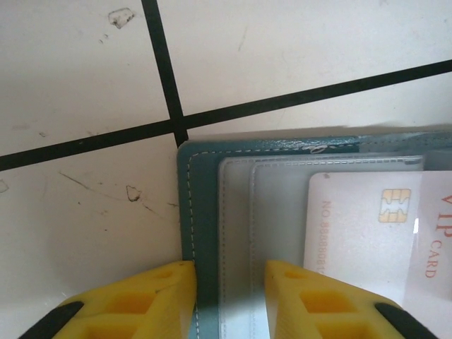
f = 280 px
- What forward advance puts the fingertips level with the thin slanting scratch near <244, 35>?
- Around 19 mm
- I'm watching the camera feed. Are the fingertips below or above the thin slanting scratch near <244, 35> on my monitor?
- Below
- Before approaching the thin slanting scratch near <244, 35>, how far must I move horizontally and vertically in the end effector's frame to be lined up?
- Right: 4 mm, up: 72 mm
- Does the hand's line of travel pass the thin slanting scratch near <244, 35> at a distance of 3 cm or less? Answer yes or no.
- No
